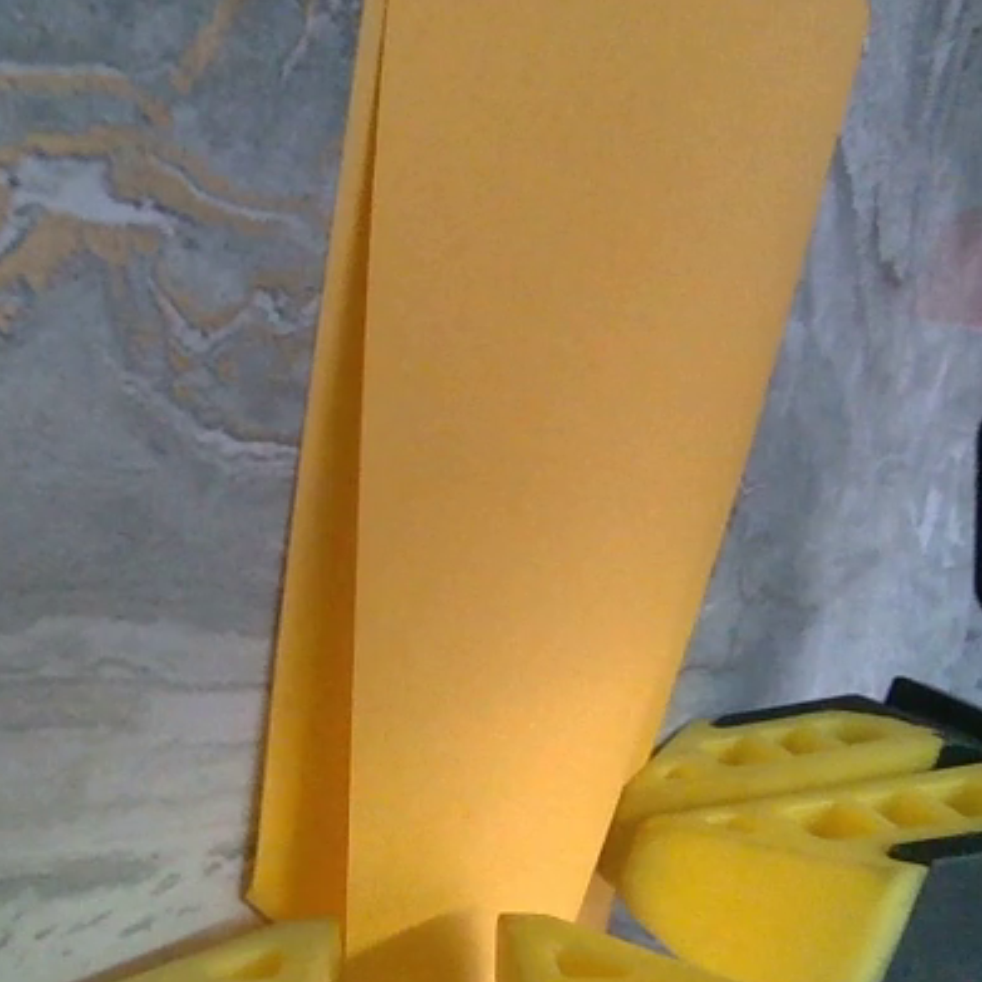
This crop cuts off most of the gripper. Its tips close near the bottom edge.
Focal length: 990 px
Tell me how to nudge the arm so it's aiming right at the orange-yellow paper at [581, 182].
(A) 2 cm to the right and 7 cm down
(B) 2 cm to the right and 7 cm up
Answer:
(B) 2 cm to the right and 7 cm up
Along the tool's pointing axis, how far past the tip is the orange-yellow paper?
(A) 4 cm
(B) 2 cm
Answer:
(A) 4 cm
